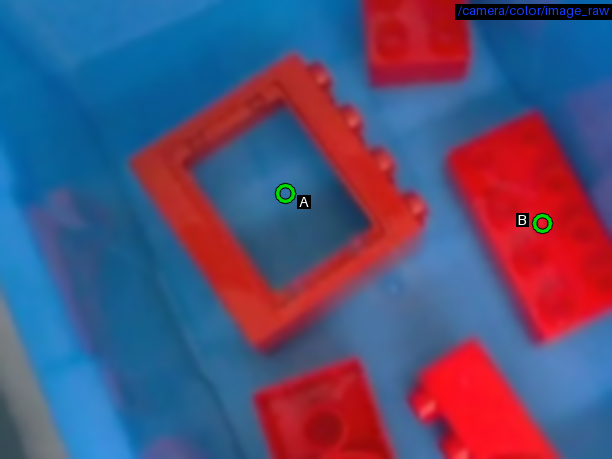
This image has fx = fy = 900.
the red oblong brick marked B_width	3.1 cm.
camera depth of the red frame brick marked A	27.7 cm.
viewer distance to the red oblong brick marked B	26.2 cm.
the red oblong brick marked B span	6.2 cm.
